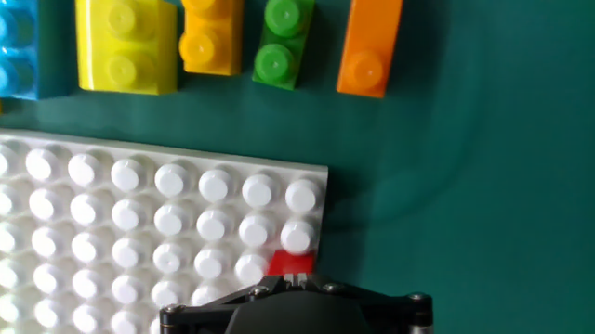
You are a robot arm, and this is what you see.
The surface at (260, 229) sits 12.0 inches from the camera.
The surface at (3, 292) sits 13.0 inches from the camera.
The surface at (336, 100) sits 12.7 inches from the camera.
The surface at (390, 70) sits 12.4 inches from the camera.
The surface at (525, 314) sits 14.1 inches from the camera.
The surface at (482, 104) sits 12.5 inches from the camera.
